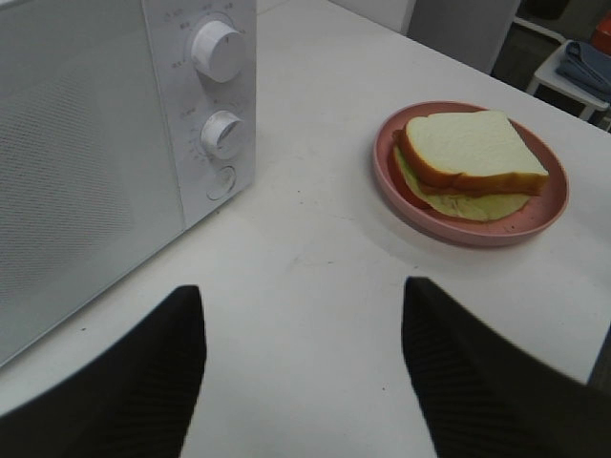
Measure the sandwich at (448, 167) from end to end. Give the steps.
Physical size ≈ 13.8 cm
Opposite edges: (391, 170), (540, 163)
Size in the image = √((540 − 391)² + (170 − 163)²) = 149 px
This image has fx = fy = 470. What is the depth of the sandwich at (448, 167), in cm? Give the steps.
Depth = focal length × physical size / size in the image = 470 × 13.8 / 149 = 43.5 cm
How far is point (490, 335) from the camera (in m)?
0.090
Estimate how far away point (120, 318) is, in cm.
38.3
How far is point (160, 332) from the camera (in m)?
0.093
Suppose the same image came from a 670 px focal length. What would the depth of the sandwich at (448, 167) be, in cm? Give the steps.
Depth = focal length × physical size / size in the image = 670 × 13.8 / 149 = 62.1 cm
